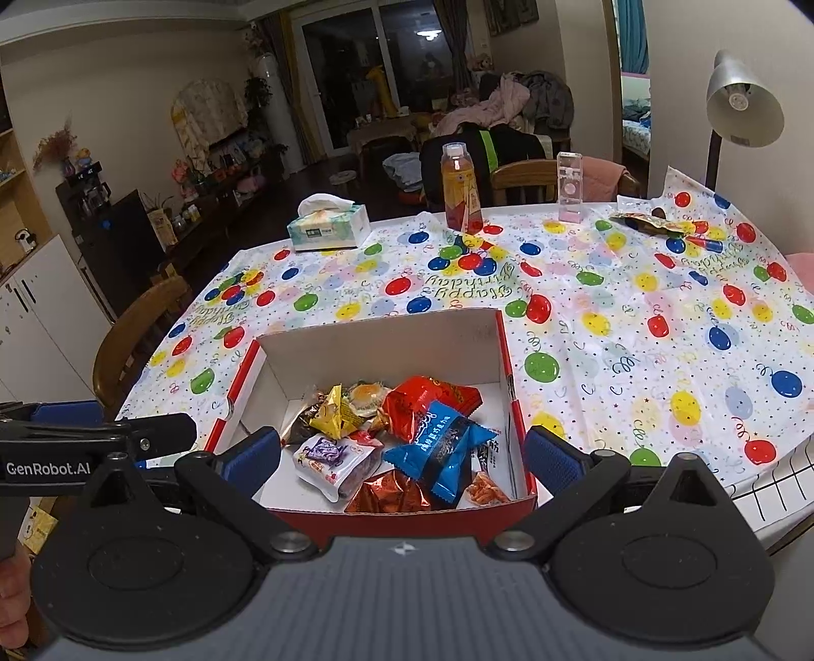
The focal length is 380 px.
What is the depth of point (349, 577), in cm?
4.8
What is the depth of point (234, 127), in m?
3.49
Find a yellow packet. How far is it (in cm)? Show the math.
Position in the image: (335, 418)
Edges: (323, 403), (359, 427)
Size in pixels = √((359 − 323)² + (427 − 403)²) = 43 px
Physical size ≈ 4.5 cm
Distance from the camera = focal length × physical size ÷ size in pixels = 380 × 4.5 ÷ 43 = 39.8 cm
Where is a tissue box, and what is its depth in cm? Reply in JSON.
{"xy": [326, 228], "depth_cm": 75.8}
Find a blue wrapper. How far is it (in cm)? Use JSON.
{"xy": [433, 457], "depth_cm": 28.8}
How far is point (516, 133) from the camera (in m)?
1.84
